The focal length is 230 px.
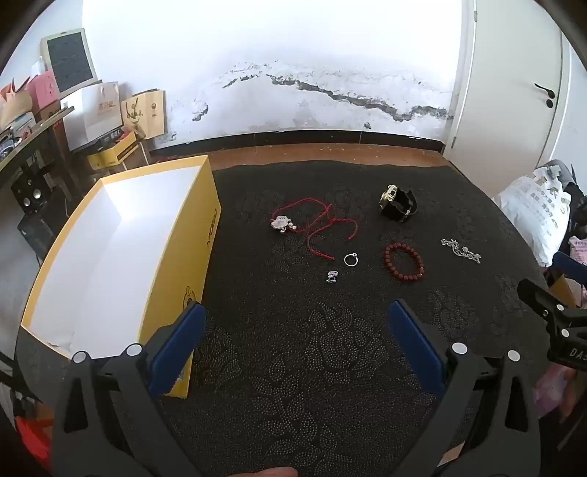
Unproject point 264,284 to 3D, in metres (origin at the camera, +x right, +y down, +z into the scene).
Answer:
(-0.038, 0.060, 0.282)

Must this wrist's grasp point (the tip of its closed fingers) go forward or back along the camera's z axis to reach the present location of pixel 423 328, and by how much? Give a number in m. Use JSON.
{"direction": "back", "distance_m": 0.054}

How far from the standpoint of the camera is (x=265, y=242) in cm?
33.1

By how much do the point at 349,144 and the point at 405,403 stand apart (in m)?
1.687

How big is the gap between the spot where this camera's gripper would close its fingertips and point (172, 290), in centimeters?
13.0

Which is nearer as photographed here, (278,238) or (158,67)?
(278,238)

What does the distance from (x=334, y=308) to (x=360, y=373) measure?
86mm

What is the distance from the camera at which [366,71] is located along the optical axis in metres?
1.182

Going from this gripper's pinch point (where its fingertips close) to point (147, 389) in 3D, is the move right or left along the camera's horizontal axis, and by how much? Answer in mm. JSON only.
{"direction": "left", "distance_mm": 45}

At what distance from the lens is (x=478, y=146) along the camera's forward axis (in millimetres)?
1143

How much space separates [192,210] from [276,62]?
1.403 meters

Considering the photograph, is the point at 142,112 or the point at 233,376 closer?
the point at 233,376

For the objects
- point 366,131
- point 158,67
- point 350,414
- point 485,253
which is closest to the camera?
point 350,414

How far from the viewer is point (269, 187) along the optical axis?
1.396 feet

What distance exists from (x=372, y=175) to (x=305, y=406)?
44.5 cm

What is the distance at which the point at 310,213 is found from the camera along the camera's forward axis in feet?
1.225

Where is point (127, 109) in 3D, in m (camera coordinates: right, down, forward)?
(-1.150, -0.887, 1.036)

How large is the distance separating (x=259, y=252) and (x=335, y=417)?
23.6 cm

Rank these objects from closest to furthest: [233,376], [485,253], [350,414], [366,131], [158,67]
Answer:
[350,414], [233,376], [485,253], [158,67], [366,131]

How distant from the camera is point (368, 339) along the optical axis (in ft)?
0.753

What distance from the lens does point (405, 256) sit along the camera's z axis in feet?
1.015

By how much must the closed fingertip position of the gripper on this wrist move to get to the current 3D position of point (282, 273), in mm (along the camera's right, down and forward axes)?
(-16, 12, 163)

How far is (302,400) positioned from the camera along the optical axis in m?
0.184

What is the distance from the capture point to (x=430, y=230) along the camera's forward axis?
1.135 ft

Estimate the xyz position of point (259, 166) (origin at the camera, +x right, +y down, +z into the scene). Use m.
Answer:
(-0.077, -0.160, 0.486)

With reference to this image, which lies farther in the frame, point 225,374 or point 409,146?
point 409,146

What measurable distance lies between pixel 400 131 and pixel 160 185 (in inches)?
69.99
